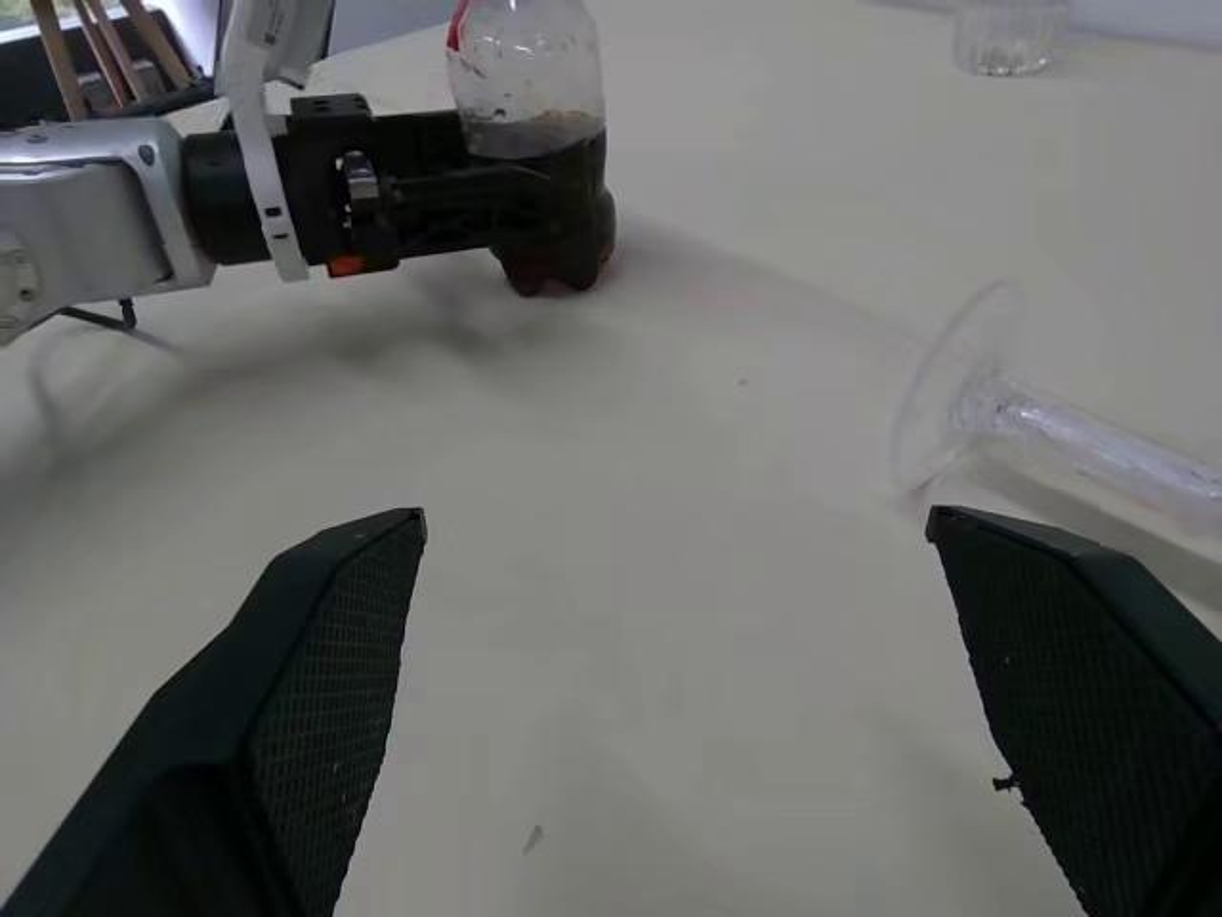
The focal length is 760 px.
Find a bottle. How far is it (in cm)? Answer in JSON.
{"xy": [524, 56], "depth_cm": 28.3}
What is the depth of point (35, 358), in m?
0.359
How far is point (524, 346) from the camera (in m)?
0.319
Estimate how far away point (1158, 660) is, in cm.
6.3
